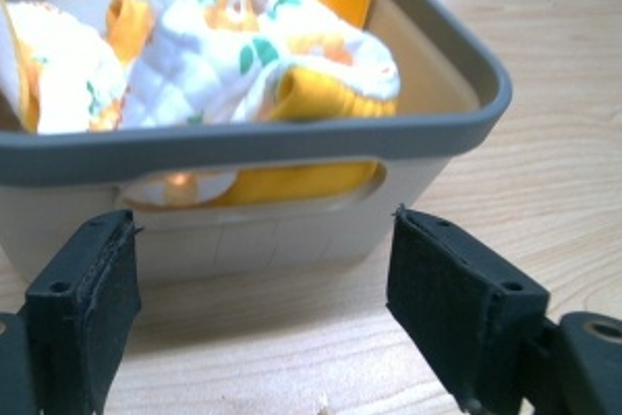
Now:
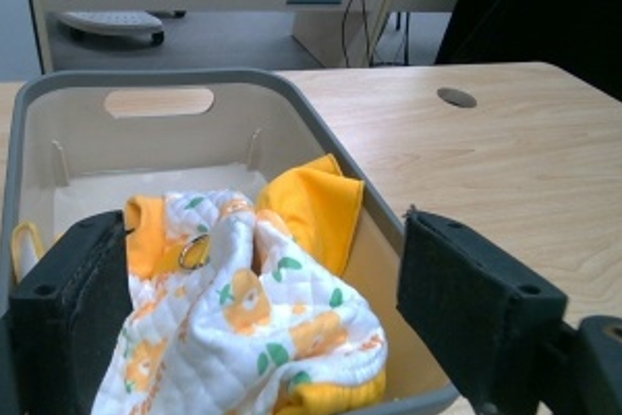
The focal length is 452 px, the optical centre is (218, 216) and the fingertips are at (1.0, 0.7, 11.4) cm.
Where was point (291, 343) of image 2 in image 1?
[283, 46]
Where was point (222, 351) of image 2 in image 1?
[197, 42]
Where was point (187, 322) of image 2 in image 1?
[156, 19]
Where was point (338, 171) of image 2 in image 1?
out of view
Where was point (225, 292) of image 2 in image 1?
out of view
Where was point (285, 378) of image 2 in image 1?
[272, 76]
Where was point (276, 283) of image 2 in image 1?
[271, 21]
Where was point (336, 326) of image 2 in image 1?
[340, 46]
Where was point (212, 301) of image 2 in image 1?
out of view
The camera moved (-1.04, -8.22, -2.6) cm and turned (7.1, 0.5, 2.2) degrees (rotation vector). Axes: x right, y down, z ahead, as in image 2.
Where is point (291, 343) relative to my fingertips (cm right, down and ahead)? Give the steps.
In image 1: (283, 46)
Lens distortion: small
Corrected for the turn = (283, 46) rotated by (-7.1, -0.5, -2.2) degrees = (271, 105)
Shift in y = 105 - 343 = -238 px
Pixels from centre = 105 - 216 = -111 px
Depth = (focal length * move down - pixels from centre * move ahead) / shift = (452 * (-8.22) - (-111) * (-2.6)) / (-238) = (-3715.44 - 288.6) / (-238) = -4004.04 / (-238) = 16.8 cm
Right of the camera = (x - centre x) * depth / focal length = (291 - 218) * 16.8 / 452 = 2.7 cm
Down from the camera = (y - centre y) * depth / focal length = (343 - 216) * 16.8 / 452 = 4.7 cm
Offset = (right, down, depth) - fingertips = (2.7, 4.7, 16.8) - (1.0, 0.7, 11.4) = (1.7, 4.0, 5.4) cm
If I closed now, would that point be between the fingertips? no
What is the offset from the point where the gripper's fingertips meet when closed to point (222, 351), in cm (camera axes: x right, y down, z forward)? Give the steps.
In image 1: (197, 42)
Lens distortion: small
Corrected for the turn = (197, 42) rotated by (-7.1, -0.5, -2.2) degrees = (189, 105)
Shift in y = 105 - 351 = -246 px
Pixels from centre = 105 - 216 = -111 px
Depth = (focal length * move down - pixels from centre * move ahead) / shift = (452 * (-8.22) - (-111) * (-2.6)) / (-246) = (-3715.44 - 288.6) / (-246) = -4004.04 / (-246) = 16.3 cm
Right of the camera = (x - centre x) * depth / focal length = (222 - 218) * 16.3 / 452 = 0.1 cm
Down from the camera = (y - centre y) * depth / focal length = (351 - 216) * 16.3 / 452 = 4.9 cm
Offset = (right, down, depth) - fingertips = (0.1, 4.9, 16.3) - (1.0, 0.7, 11.4) = (-0.9, 4.2, 4.9) cm
If I closed now, would that point be between the fingertips? no
